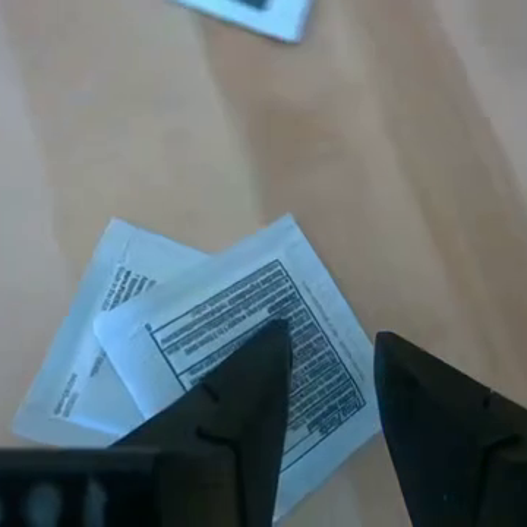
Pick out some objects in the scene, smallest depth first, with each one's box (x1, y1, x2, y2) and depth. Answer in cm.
- white packet: [12, 220, 208, 448], 9.9 cm
- white packet: [95, 215, 381, 518], 10.3 cm

